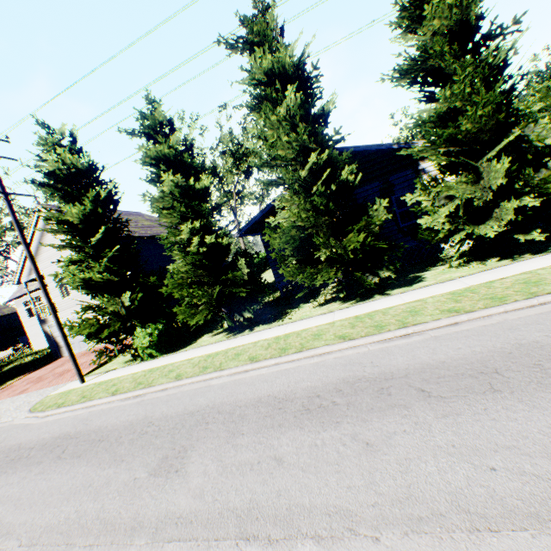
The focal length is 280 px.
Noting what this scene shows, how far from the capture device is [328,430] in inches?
163

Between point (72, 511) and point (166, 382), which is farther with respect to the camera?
point (166, 382)

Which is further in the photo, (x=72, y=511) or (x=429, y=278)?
(x=429, y=278)

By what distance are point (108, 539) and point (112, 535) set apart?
5 centimetres

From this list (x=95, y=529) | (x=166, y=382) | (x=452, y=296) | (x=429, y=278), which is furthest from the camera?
(x=429, y=278)

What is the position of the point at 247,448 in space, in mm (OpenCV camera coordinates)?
(-445, 2746, 4383)

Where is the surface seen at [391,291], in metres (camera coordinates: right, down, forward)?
(4.37, 0.60, 10.39)

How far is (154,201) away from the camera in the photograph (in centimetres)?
1138

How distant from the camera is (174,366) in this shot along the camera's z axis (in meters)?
10.1

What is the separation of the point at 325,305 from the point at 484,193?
6619 mm

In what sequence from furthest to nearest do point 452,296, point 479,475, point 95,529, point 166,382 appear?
point 166,382 > point 452,296 > point 95,529 > point 479,475

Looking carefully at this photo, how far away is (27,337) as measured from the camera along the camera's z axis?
171 ft

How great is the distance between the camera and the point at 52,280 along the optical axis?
70.0 ft

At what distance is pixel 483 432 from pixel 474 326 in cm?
312

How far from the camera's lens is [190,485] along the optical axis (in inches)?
157

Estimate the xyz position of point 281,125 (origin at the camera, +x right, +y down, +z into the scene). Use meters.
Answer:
(0.20, -5.29, 9.70)

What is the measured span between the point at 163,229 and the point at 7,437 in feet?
64.0

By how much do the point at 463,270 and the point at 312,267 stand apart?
5359 millimetres

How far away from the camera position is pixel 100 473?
512cm

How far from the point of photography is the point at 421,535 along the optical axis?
2.44m

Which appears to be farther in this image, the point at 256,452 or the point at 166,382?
the point at 166,382

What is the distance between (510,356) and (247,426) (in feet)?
14.8

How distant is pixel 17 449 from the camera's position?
25.1 feet
